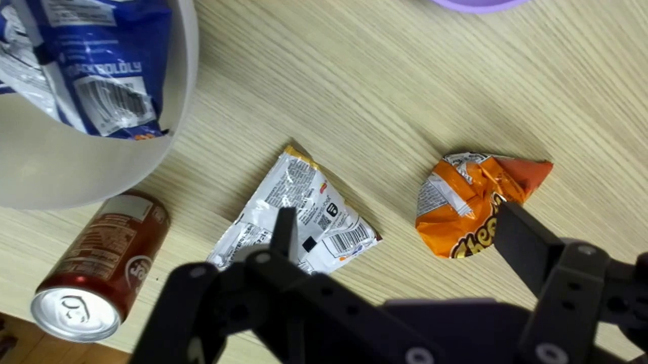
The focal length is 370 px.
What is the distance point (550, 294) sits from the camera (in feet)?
0.279

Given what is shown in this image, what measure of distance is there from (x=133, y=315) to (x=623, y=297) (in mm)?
428

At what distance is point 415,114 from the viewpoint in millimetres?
286

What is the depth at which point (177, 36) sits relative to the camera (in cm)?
23.4

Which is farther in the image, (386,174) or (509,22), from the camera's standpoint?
(386,174)

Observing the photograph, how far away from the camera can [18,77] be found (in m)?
0.204

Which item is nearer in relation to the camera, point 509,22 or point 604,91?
point 509,22

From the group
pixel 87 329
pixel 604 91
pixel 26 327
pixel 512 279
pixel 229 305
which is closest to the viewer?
pixel 229 305

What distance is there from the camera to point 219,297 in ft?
0.343

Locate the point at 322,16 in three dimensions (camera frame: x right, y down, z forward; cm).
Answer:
(-0.3, -10.7, 24.5)

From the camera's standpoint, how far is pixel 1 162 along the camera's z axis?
260mm

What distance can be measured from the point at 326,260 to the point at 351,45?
189mm

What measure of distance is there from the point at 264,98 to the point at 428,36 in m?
0.124

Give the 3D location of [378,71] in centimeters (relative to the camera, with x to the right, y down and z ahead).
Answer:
(3.7, -7.7, 26.6)

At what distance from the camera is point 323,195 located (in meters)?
0.302

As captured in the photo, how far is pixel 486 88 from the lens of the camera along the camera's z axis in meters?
0.277

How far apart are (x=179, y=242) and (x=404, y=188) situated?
8.38 inches

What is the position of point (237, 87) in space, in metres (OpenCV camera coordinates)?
(-0.066, -0.065, 0.268)

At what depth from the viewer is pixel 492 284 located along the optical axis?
1.306 ft

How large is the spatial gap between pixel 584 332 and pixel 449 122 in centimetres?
23.4

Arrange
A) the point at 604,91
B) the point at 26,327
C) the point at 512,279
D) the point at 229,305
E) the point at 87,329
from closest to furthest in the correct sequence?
the point at 229,305
the point at 87,329
the point at 604,91
the point at 512,279
the point at 26,327

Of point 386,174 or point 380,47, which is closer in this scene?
point 380,47

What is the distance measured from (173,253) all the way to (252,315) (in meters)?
0.277
